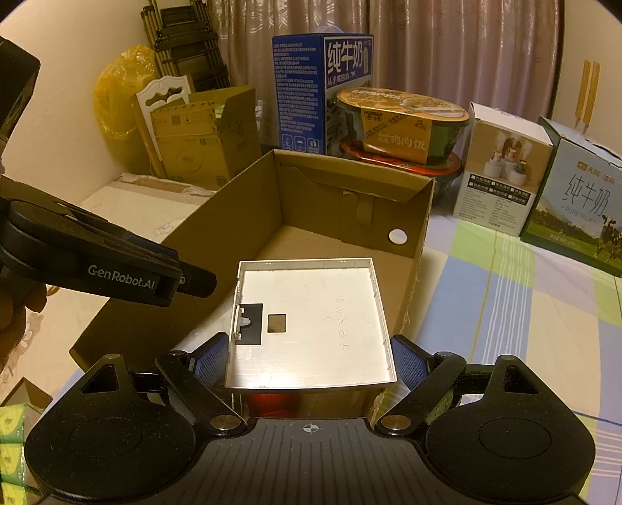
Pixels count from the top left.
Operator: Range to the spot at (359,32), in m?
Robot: 1.003 m.
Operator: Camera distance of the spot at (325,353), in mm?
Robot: 139 mm.
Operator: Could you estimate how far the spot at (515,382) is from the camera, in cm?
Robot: 6.8 cm.
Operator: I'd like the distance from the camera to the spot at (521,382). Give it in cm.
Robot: 6.5 cm.
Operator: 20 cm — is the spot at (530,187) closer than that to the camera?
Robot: No.
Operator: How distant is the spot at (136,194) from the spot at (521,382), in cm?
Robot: 142.9 cm.
